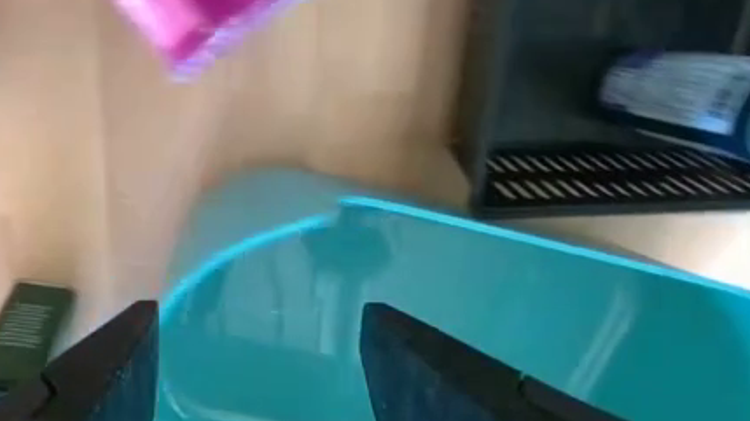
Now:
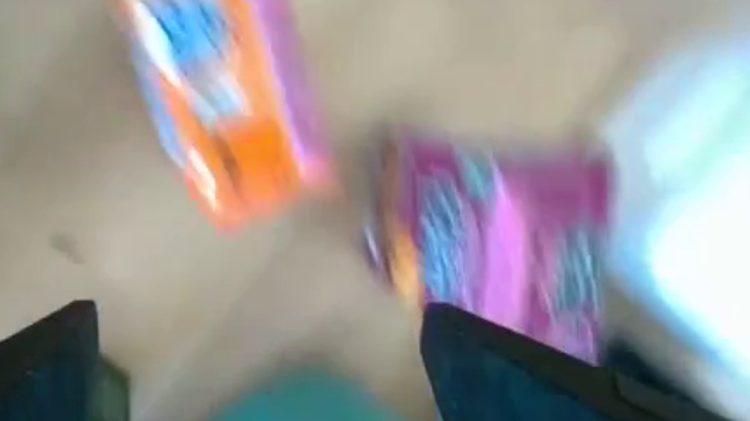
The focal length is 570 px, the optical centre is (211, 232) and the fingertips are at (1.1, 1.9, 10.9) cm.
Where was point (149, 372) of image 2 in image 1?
[87, 279]
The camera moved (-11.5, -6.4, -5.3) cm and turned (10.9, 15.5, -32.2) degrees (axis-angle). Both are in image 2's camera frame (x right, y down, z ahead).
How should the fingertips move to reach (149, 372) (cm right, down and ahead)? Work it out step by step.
In image 1: (87, 279)
Lens distortion: small
Corrected for the turn = (87, 279) rotated by (-10.9, -15.5, 32.2) degrees = (-125, 266)
Disparity in x = -125 - 149 = -274 px
Pixels from centre = -125 - 211 = -336 px
Depth = (focal length * move right - pixels from centre * move ahead) / disparity = (570 * (-11.5) - (-336) * (-5.3)) / (-274) = (-6555 - 1780.8) / (-274) = -8335.8 / (-274) = 30.4 cm
Right of the camera = (x - centre x) * depth / focal length = (149 - 211) * 30.4 / 570 = -3.3 cm
Down from the camera = (y - centre y) * depth / focal length = (372 - 232) * 30.4 / 570 = 7.5 cm
From the fingertips = (right, down, depth) - fingertips = (-3.3, 7.5, 30.4) - (1.1, 1.9, 10.9) = (-4.4, 5.6, 19.5) cm
Between the fingers? no
